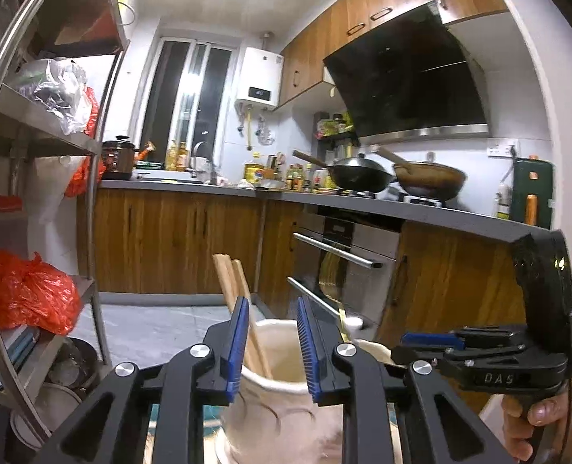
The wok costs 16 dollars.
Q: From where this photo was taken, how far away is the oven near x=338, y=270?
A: About 891 millimetres.
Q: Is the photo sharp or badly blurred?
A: mostly sharp
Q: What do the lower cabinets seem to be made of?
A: wood
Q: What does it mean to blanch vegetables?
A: boil briefly, then cool quickly
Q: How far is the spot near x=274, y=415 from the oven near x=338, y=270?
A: About 796 millimetres.
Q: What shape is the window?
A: tall rectangle
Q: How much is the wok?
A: 16 dollars
